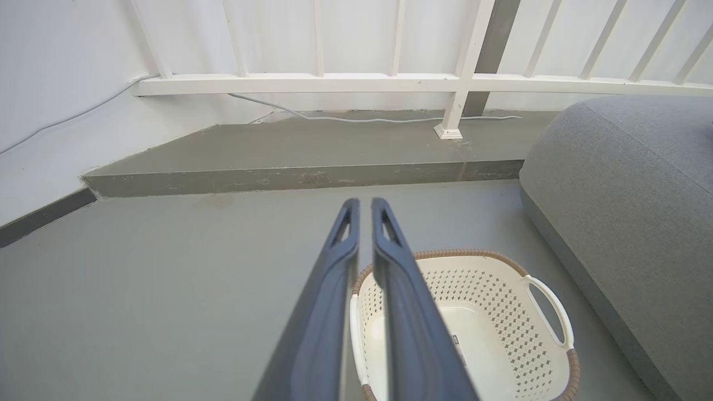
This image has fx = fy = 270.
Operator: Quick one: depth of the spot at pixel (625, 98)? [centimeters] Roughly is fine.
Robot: 48 cm
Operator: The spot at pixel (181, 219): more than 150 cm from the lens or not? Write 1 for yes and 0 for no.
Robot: 0
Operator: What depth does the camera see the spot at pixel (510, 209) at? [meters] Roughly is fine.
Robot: 0.73 m
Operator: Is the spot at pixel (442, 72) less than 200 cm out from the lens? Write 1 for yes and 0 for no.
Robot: 1
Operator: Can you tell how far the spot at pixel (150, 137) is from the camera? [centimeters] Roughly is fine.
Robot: 73 cm
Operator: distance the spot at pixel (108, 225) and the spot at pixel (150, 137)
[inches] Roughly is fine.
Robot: 10 in
